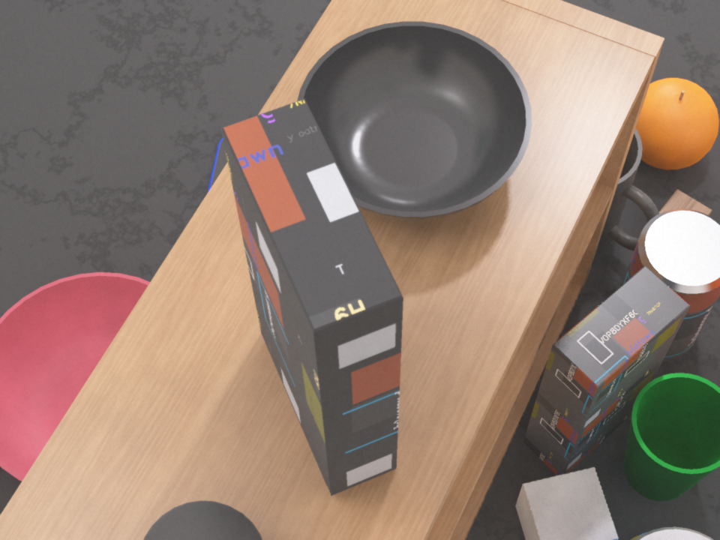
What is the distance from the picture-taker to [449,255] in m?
0.646

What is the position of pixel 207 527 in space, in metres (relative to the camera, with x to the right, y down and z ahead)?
(-0.064, 0.108, 0.524)

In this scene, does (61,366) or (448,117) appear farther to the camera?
(61,366)

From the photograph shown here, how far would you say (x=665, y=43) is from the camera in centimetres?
107.8

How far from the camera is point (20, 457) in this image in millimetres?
883

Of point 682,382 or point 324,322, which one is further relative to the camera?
point 682,382

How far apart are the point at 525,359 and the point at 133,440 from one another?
0.896ft

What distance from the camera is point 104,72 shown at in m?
1.071

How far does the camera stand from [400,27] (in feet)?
2.206

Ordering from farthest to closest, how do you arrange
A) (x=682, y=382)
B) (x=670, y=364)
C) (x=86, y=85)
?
(x=86, y=85), (x=670, y=364), (x=682, y=382)

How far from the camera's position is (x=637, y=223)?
99.5 centimetres

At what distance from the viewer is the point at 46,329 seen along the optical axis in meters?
0.936

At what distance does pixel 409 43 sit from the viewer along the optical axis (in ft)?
2.228

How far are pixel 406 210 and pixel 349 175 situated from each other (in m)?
0.039

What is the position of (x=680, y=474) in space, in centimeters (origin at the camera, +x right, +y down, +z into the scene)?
(20.7, 13.2, 80.7)

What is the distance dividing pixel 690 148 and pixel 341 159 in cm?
40.8

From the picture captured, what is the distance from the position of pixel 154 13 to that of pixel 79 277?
0.951ft
